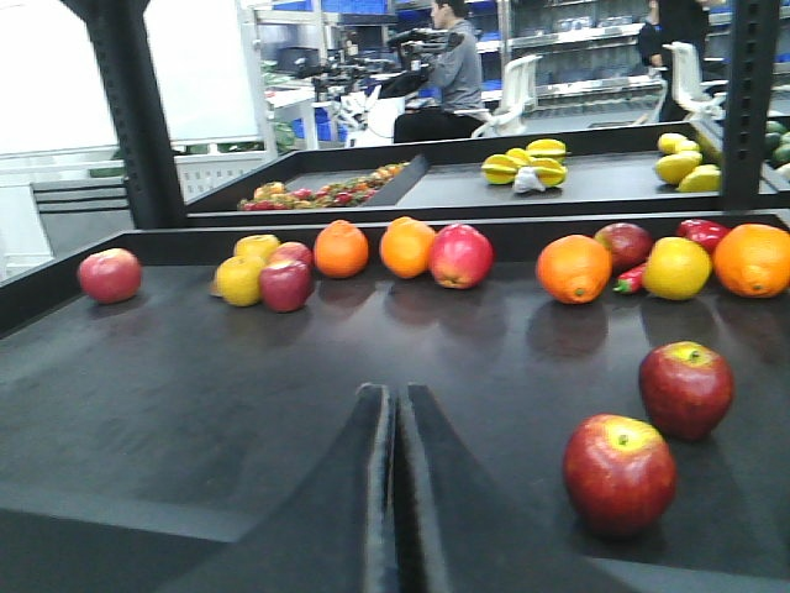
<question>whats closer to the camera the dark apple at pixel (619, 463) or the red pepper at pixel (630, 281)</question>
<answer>The dark apple.</answer>
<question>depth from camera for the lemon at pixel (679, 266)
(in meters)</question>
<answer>0.757m.</answer>
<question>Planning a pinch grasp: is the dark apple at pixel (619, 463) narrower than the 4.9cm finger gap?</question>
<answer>Nope.</answer>
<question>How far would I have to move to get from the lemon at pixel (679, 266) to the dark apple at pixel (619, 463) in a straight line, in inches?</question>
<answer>16.8in.</answer>
